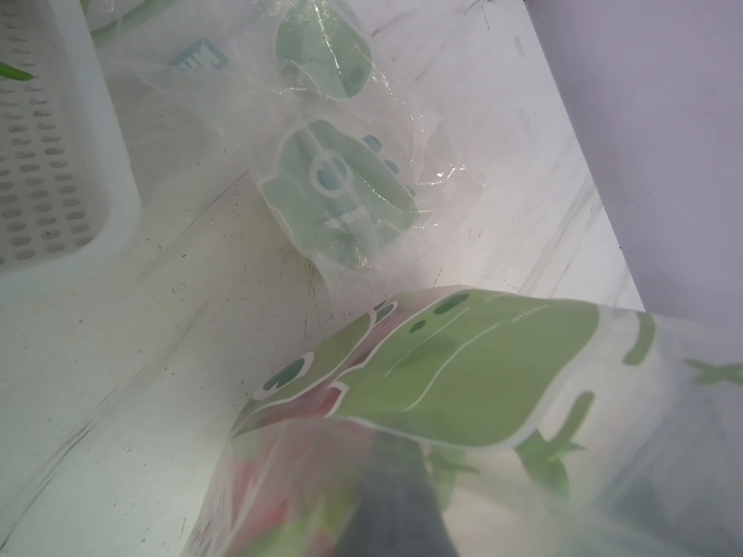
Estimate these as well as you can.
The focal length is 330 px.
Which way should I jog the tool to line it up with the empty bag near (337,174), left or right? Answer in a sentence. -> The empty bag near (337,174) is positioned to the gripper's left.
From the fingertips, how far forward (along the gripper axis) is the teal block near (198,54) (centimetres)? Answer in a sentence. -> Moving straight along its axis, the tool tip reaches the level of the teal block near (198,54) after 29.0 cm.
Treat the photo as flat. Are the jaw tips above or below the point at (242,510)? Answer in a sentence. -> In the photo, the jaw tips are above the point at (242,510).
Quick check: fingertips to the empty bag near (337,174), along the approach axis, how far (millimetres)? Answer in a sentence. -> In the pointing direction, the distance still to close between the jaws and the empty bag near (337,174) is 281 mm.
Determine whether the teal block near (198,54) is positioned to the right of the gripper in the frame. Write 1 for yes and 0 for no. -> 0
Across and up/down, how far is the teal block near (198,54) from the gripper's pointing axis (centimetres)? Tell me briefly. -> It's 18.4 cm to the left and 10.9 cm up.
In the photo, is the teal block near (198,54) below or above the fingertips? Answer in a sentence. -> In the photo, the teal block near (198,54) is above the fingertips.
